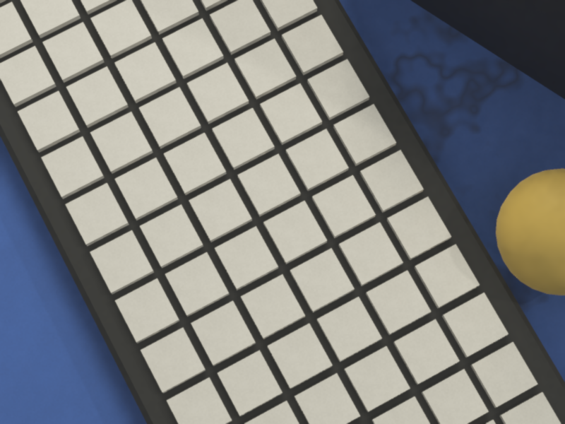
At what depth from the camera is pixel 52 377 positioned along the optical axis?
0.42 metres

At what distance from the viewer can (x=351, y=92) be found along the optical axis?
43.1cm

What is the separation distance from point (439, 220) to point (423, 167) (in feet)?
0.07

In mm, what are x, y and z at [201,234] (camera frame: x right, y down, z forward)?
(-28, 8, 422)

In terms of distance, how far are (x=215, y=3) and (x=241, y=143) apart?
53 millimetres

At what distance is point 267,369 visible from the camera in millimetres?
409

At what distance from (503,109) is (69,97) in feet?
0.51

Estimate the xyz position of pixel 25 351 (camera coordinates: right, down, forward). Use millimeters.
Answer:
(-89, 49, 427)

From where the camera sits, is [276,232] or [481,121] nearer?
[276,232]

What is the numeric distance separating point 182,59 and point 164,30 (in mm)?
14

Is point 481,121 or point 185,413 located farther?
point 481,121

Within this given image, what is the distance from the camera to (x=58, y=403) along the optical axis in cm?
42.3

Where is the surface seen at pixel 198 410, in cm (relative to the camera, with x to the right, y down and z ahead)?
(-2.8, 6.6, 40.5)

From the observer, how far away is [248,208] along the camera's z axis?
0.42m

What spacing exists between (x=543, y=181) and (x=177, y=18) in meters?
0.14

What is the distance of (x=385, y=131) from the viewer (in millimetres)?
428

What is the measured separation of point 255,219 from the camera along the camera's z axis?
16.67 inches

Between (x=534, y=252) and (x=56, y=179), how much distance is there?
6.45 inches

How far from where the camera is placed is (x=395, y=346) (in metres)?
0.41

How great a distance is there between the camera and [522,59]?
0.44m
